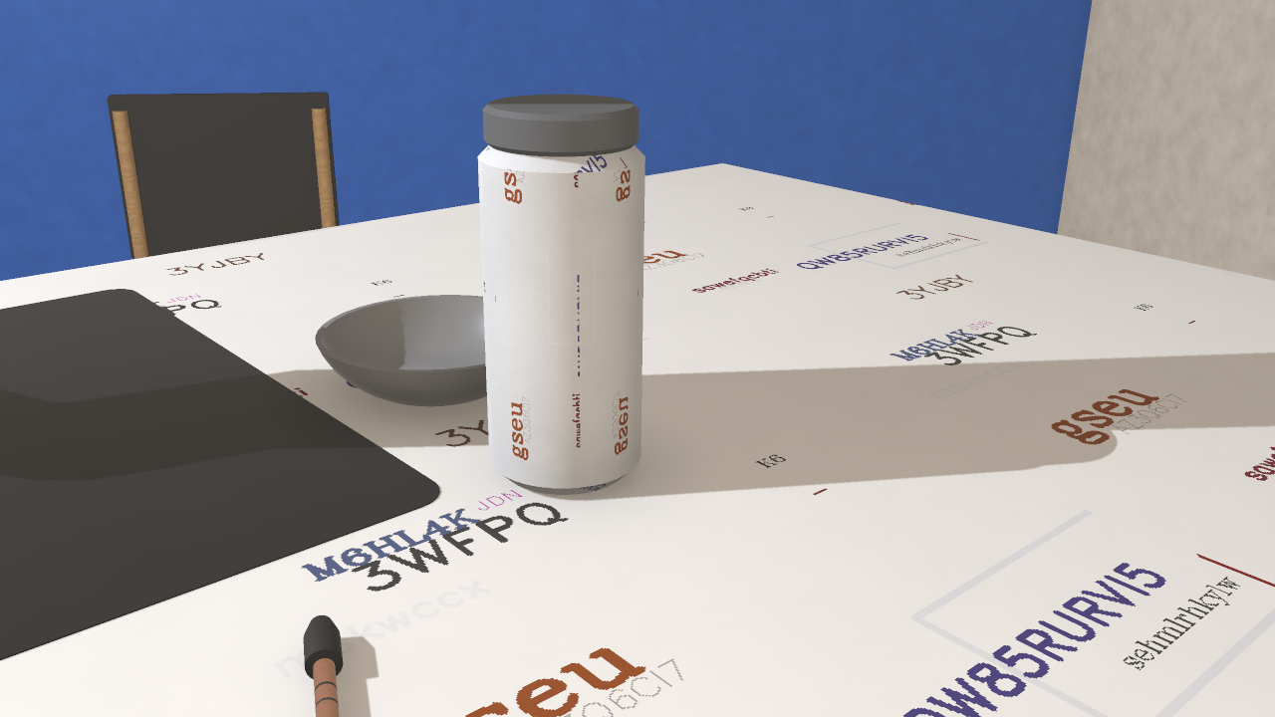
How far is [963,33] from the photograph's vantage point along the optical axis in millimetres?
3579

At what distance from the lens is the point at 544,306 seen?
1.362ft

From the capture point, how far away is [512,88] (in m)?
3.380

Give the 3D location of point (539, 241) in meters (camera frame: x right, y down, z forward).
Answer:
(-0.036, -0.043, 0.407)

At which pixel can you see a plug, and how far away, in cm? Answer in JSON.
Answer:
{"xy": [324, 663], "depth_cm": 32.9}

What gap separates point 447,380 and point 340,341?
88mm

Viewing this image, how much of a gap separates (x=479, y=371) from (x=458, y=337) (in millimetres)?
95

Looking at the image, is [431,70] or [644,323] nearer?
[644,323]

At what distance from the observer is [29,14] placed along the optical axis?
3.071m

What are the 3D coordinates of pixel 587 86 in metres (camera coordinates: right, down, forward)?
(-0.155, -0.839, 3.419)

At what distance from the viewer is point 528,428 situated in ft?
1.428

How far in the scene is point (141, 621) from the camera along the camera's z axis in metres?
0.363

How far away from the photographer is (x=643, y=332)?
2.089 feet

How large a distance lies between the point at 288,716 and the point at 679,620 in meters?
0.125

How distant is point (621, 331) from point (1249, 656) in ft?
0.786

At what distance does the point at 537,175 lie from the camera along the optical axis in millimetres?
398

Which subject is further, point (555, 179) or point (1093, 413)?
point (1093, 413)
